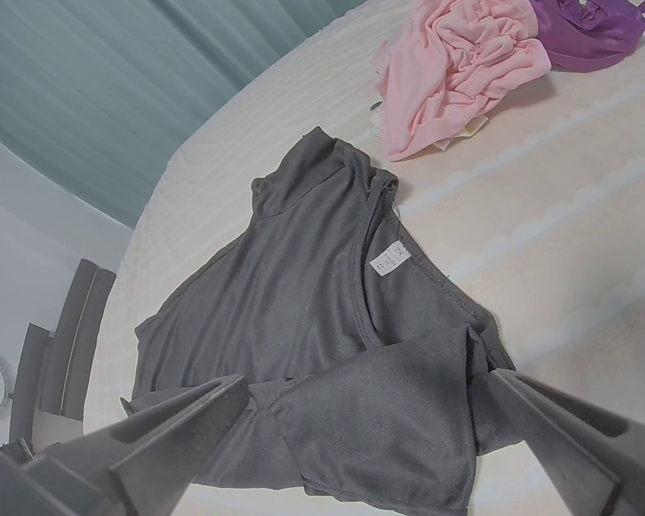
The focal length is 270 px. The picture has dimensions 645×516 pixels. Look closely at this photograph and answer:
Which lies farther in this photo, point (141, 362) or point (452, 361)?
point (141, 362)

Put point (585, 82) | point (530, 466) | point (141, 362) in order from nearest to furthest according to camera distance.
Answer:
point (530, 466) → point (585, 82) → point (141, 362)

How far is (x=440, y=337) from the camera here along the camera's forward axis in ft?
0.504

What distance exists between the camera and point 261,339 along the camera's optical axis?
0.904 ft

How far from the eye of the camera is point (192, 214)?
2.045ft

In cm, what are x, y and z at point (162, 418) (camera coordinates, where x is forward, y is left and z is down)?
(6.1, 4.4, 4.3)

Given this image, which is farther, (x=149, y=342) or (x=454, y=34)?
(x=149, y=342)

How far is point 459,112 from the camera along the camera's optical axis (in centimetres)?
21.7

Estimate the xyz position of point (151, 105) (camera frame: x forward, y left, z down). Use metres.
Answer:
(1.389, 1.096, -0.915)

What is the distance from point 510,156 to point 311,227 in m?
0.219

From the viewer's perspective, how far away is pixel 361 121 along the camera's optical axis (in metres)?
0.358

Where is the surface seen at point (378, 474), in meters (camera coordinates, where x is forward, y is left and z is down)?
(0.145, -0.032, 0.142)

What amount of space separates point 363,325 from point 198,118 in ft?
5.836

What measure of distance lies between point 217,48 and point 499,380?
66.86 inches

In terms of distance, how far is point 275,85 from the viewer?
769 millimetres

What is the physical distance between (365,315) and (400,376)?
0.189ft

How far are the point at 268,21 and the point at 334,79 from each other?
103.1 cm

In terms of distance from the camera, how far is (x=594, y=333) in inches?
4.30

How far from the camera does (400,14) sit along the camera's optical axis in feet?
1.628

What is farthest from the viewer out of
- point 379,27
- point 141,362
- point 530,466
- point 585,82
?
point 379,27

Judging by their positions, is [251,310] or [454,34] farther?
[251,310]

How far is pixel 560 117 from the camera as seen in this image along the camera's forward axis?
172 millimetres

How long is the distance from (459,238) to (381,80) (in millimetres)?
210
